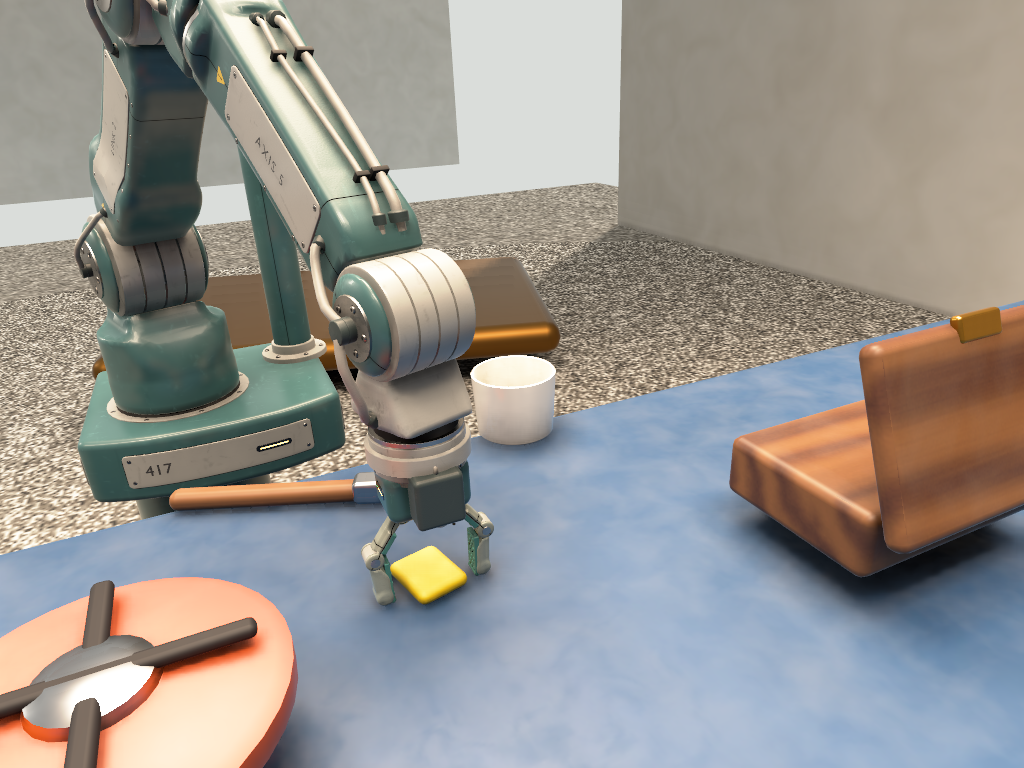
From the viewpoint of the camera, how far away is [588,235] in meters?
5.751

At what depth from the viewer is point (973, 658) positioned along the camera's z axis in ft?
1.377

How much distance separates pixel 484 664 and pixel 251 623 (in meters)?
0.150

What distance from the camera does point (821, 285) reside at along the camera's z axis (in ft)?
13.578

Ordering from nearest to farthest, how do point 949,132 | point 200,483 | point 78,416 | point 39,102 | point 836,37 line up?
point 200,483
point 78,416
point 949,132
point 836,37
point 39,102

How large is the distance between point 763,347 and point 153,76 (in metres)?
3.054

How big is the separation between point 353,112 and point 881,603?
11.211m

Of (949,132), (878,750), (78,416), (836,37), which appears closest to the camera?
(878,750)

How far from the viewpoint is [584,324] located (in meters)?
3.656

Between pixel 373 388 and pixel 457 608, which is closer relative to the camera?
pixel 373 388

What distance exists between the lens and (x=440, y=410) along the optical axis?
42.9 cm

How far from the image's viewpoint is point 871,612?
45.9 centimetres

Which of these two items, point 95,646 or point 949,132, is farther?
point 949,132

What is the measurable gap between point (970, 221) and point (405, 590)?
3.775m

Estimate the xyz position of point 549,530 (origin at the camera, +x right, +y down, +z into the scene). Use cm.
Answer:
(3.0, 11.8, 55.7)

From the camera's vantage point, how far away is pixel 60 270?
535.5 centimetres

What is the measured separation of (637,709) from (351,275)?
29.7 centimetres

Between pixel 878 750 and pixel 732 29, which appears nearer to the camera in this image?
pixel 878 750

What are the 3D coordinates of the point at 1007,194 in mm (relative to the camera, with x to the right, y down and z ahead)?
(2271, -869, 3171)

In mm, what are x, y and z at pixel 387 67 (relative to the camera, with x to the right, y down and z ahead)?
(-1884, -4791, 10473)

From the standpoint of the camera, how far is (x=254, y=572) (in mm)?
524

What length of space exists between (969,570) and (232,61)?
1.990ft

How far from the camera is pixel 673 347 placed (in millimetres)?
3292
